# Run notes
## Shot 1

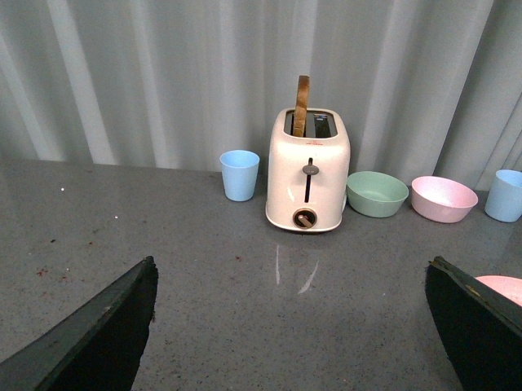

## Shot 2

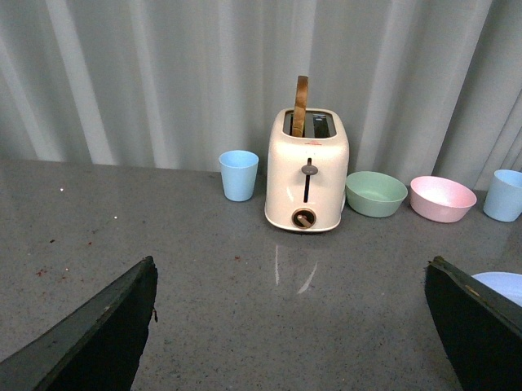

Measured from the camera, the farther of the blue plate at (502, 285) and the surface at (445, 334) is the blue plate at (502, 285).
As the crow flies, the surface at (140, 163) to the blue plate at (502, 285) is 0.758 meters.
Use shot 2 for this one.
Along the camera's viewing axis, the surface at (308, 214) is 0.532 meters out.
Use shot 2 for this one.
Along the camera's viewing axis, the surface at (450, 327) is 0.089 meters out.
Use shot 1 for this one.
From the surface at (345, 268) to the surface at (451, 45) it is 0.427 meters.
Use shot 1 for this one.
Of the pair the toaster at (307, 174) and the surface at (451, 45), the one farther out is the surface at (451, 45).
